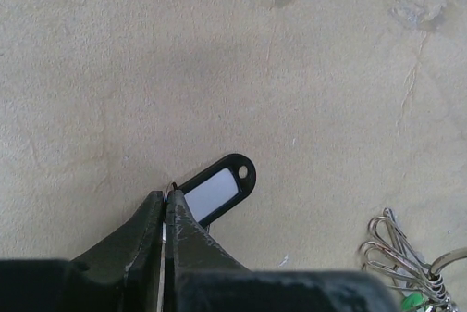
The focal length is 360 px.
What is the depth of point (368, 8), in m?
0.192
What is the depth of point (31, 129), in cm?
13.9
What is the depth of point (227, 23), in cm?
16.5
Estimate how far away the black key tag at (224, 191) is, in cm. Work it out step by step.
Actual size ≈ 2.2 cm
Edge pixels: (209, 167), (233, 206)
Size in the image = √((233 - 209)² + (206 - 167)²) = 46 px
Depth = focal length · actual size / size in the image = 360 · 2.2 / 46 = 17.2 cm
